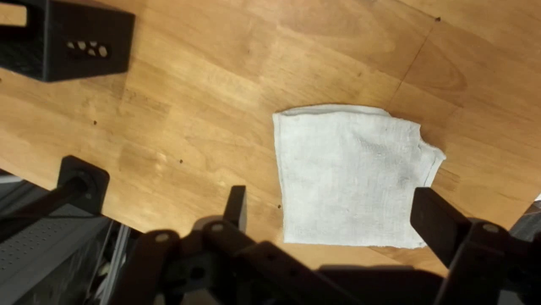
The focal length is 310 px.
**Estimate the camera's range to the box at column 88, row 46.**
I'd say 13.9 inches.

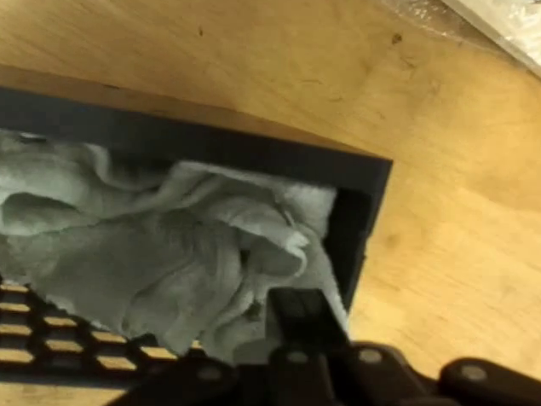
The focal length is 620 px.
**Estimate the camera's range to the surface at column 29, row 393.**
I'd say 11.8 inches.

